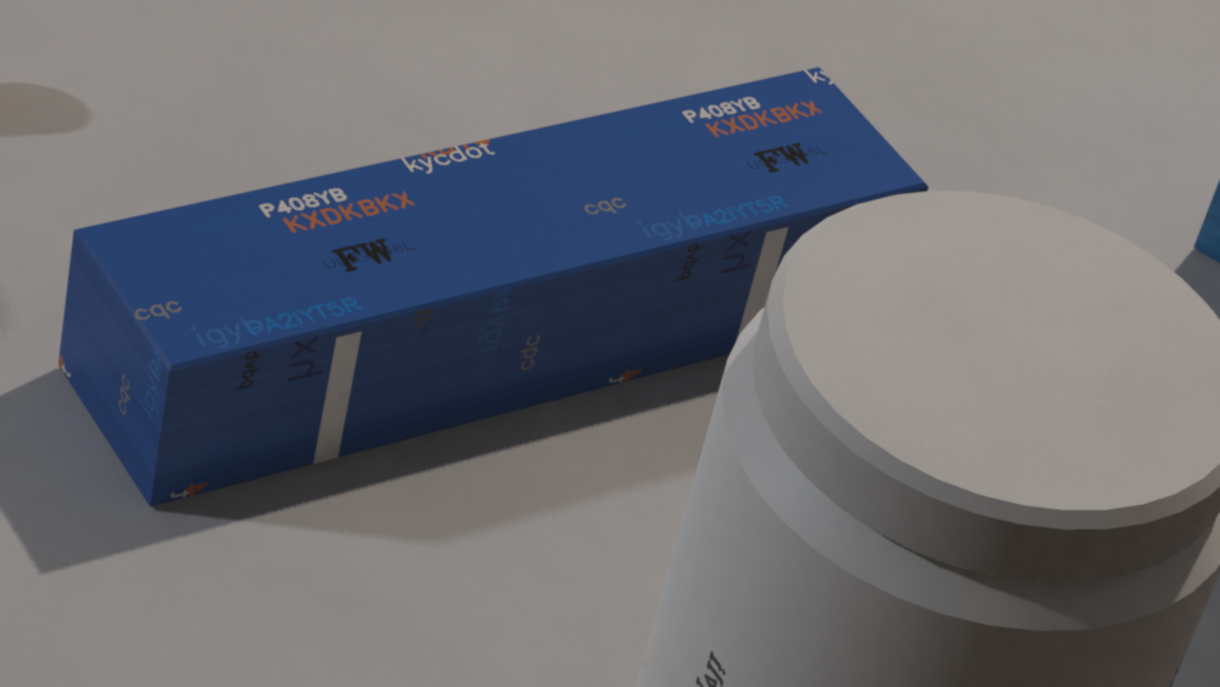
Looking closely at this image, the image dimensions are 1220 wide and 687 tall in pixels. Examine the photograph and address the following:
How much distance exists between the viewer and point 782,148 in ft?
2.493

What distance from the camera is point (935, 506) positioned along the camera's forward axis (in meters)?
0.519

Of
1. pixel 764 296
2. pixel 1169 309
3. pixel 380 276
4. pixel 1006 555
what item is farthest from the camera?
pixel 764 296

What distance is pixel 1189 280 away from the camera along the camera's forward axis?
815 millimetres

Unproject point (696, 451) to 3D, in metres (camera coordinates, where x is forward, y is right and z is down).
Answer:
(0.739, 0.018, 0.023)

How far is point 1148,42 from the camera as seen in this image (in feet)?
2.905

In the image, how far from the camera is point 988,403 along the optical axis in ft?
1.750

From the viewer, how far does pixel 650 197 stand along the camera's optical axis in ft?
2.423

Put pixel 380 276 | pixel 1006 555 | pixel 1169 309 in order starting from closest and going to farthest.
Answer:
pixel 1006 555, pixel 1169 309, pixel 380 276

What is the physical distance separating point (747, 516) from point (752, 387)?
2.1 centimetres

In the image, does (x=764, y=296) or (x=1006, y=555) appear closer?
(x=1006, y=555)

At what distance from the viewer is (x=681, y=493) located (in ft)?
2.389

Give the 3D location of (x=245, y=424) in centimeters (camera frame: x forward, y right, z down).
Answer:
(69.4, -7.2, 1.6)

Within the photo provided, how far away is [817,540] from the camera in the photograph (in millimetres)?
532

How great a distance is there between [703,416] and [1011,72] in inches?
6.40

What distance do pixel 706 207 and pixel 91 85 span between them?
0.490ft

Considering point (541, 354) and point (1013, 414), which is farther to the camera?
point (541, 354)

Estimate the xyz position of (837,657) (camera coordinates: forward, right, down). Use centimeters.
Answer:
(53.9, 3.5, 4.8)

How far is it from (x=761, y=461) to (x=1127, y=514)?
0.187ft

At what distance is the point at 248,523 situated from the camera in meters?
0.698

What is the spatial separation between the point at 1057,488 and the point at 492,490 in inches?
8.52

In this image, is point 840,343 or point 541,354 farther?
point 541,354

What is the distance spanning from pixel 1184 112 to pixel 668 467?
20.2 centimetres
